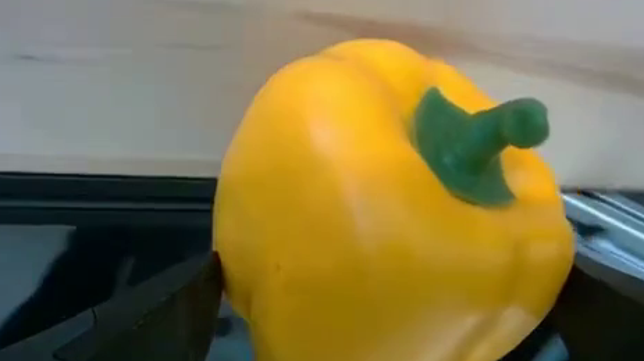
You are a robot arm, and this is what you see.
please estimate depth for the yellow pepper near (383,243)
Answer in cm. Round it. -> ~7 cm
which is deeper pixel (198,65) or pixel (399,113) -> pixel (198,65)
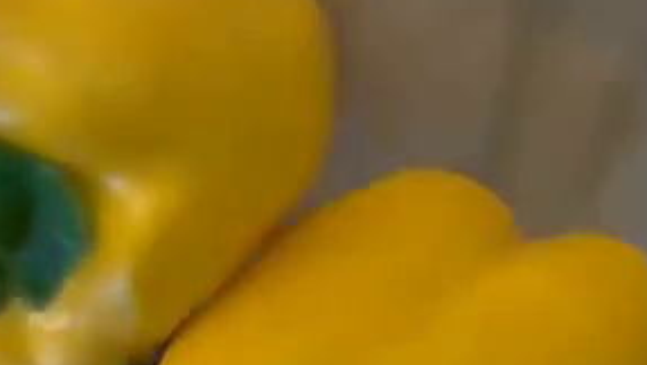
please estimate depth for pixel (109,21)
Answer in cm. Round it. -> ~8 cm
which is deeper pixel (548,161) or pixel (485,273) -> pixel (548,161)
